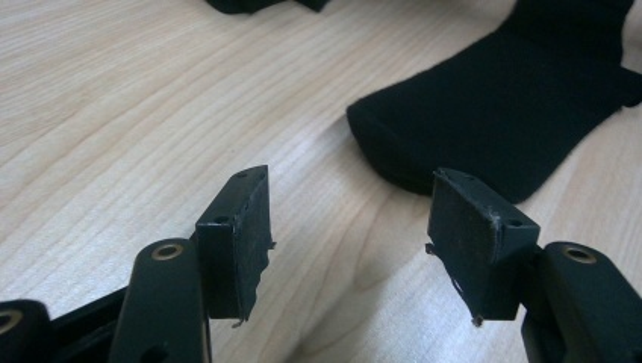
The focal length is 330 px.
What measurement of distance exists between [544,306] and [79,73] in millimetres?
188

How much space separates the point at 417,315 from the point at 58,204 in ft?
0.433

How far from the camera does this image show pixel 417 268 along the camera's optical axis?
0.122 meters

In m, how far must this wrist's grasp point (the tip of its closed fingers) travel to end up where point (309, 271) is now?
0.029

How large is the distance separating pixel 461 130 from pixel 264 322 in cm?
12.4

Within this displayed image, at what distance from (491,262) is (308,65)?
0.133m

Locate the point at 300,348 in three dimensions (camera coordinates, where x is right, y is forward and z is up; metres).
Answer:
(-0.006, 0.103, -0.053)

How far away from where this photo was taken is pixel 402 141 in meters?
0.136

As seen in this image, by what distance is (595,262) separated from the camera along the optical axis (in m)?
0.062

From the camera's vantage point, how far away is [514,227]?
69 mm

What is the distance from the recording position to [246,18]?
0.182 m

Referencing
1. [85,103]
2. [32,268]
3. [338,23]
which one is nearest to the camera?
[32,268]

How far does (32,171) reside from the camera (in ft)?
0.393

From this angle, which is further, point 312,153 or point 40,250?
point 312,153

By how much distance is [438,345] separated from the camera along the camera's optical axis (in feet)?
0.358

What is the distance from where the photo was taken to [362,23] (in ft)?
0.641

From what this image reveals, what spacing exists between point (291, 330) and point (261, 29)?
153 mm

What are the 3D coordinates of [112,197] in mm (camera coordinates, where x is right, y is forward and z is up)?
(-76, 119, -6)

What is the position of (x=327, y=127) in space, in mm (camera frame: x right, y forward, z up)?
(4, 151, 24)

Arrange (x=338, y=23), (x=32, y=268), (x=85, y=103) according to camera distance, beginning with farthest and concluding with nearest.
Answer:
(x=338, y=23) > (x=85, y=103) > (x=32, y=268)

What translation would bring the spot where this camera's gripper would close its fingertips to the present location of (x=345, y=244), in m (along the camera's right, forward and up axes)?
(-0.001, 0.010, -0.017)

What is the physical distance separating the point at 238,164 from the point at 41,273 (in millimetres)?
73

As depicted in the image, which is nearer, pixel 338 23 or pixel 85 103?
pixel 85 103

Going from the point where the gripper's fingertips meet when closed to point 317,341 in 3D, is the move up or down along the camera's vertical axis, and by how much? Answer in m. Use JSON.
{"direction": "down", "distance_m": 0.045}

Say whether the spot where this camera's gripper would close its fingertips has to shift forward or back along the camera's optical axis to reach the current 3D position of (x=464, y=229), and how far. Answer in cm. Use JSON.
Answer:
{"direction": "back", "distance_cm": 3.1}

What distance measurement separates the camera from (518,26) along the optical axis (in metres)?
0.214

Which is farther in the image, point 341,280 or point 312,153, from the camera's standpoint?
point 312,153
